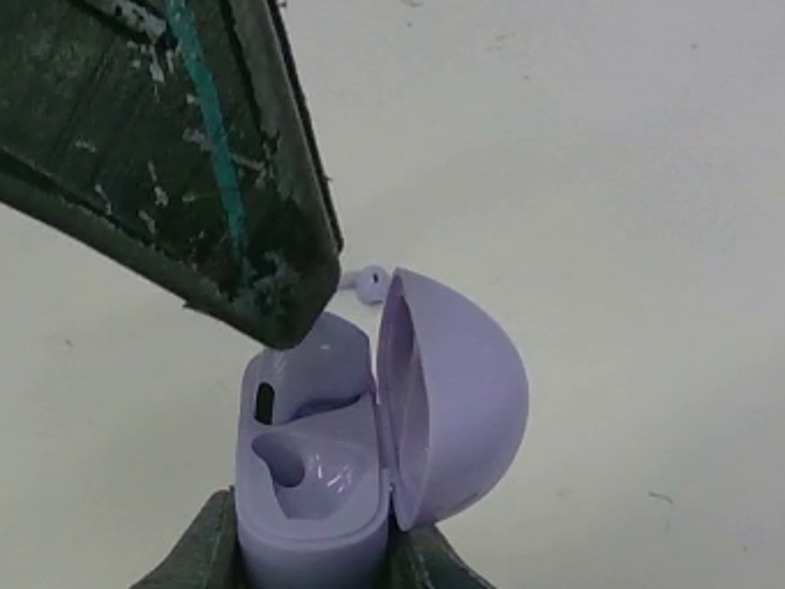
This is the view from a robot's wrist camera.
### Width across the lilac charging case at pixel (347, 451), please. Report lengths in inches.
1.8in.

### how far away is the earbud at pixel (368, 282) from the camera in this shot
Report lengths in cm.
39.1cm.

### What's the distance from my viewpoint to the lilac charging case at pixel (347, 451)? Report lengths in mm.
119mm.

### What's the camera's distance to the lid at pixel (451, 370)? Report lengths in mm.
114mm.

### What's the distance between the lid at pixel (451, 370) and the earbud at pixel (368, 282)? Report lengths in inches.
11.1in.

